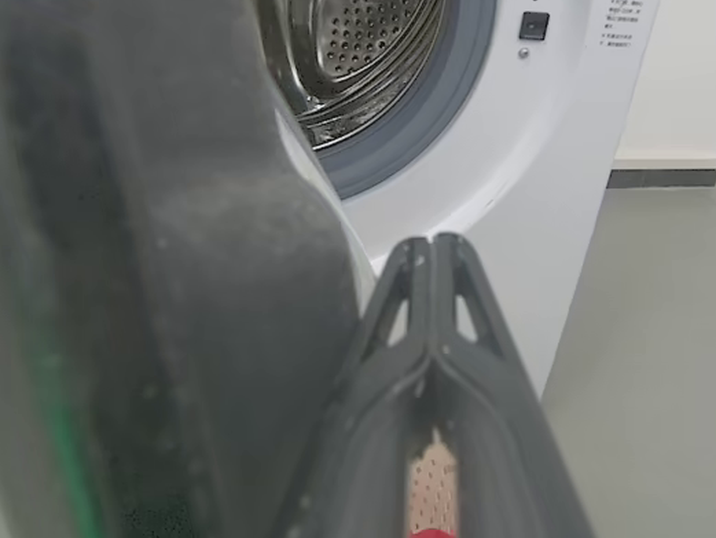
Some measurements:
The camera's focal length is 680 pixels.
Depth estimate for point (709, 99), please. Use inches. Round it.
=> Its depth is about 49 inches.
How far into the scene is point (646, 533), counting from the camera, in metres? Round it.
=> About 0.70 metres.
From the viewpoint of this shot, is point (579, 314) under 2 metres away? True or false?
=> true
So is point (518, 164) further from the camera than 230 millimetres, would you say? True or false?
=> true
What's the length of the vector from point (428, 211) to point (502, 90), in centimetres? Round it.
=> Just about 12 centimetres.
